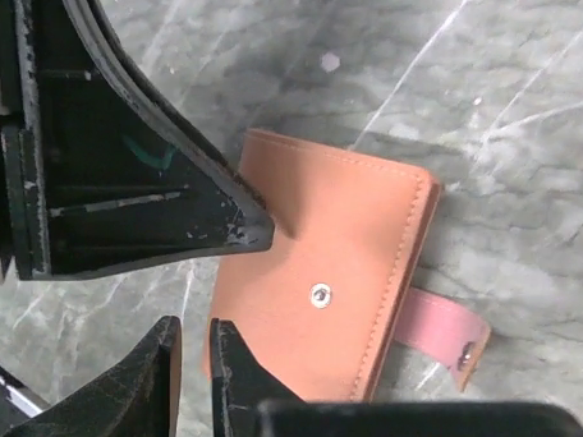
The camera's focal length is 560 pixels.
What is the separation between the fingertips and the strap at <443, 330>?
a) 29 centimetres b) 20 centimetres c) 14 centimetres d) 10 centimetres
d)
Find the distance between the tiny metal snap at <321, 291> and the camera.
a) 12 centimetres b) 20 centimetres
b)
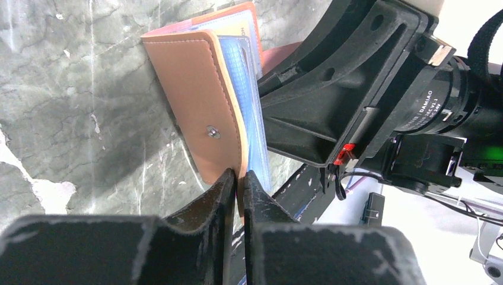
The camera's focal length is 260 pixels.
What is the separation between the fingertips and the leather at <185, 56>?
a) 7 centimetres b) 13 centimetres
a)
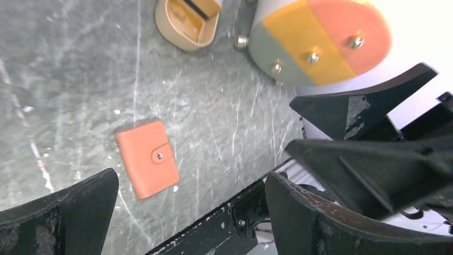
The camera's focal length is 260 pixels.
What is the separation between the fingertips and the card holder at <147, 150>?
a) 25 centimetres b) 15 centimetres c) 43 centimetres d) 73 centimetres
a)
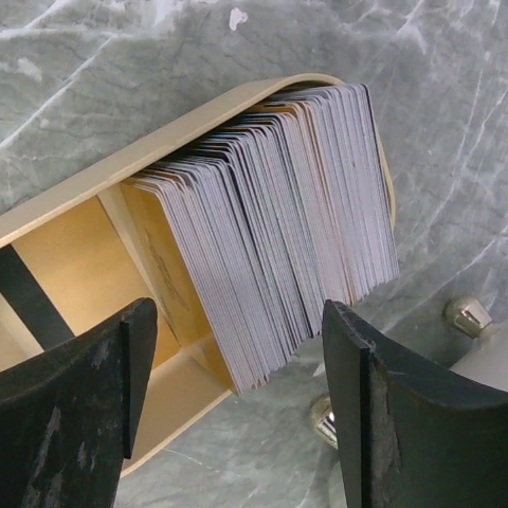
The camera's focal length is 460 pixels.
What is the separation between the fingertips and the tan tray at <71, 230>?
a) 5 centimetres b) 8 centimetres
b)
